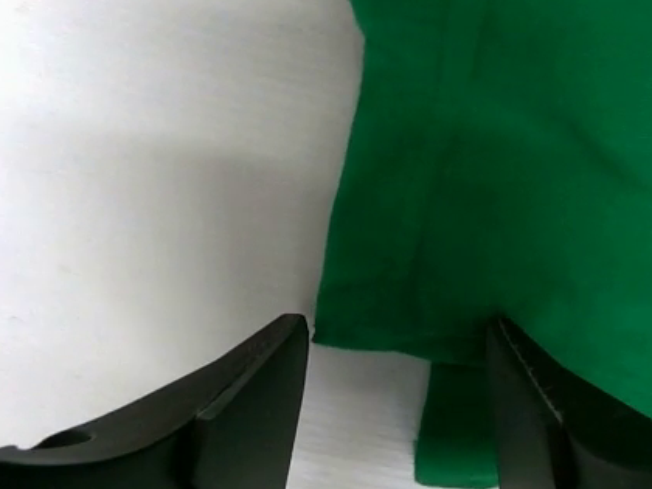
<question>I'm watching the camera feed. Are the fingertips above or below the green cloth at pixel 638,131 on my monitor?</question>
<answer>Below.</answer>
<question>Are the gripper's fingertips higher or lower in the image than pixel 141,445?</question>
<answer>Higher.</answer>
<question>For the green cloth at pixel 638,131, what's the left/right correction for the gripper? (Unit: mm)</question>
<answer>Right by 48 mm.</answer>
